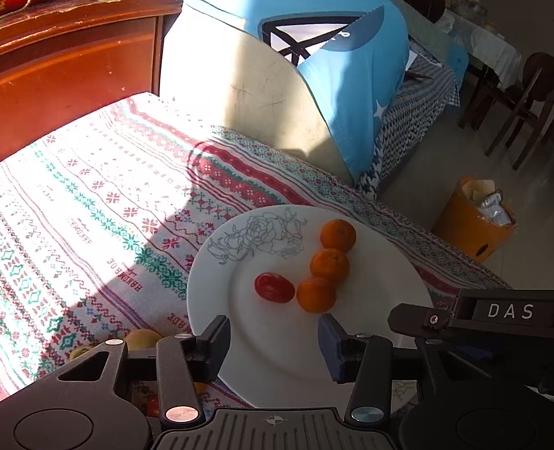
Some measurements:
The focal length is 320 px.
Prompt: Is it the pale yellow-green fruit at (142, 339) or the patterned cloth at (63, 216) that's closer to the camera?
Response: The pale yellow-green fruit sits closer.

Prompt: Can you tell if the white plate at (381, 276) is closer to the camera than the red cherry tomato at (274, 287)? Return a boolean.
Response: false

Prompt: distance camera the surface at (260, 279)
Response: I'd say 23.1 centimeters.

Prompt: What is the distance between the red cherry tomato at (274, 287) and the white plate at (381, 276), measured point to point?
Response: I get 10.5 centimeters.

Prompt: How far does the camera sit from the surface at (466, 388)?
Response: About 6.0 centimeters.

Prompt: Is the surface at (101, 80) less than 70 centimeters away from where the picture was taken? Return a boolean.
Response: true

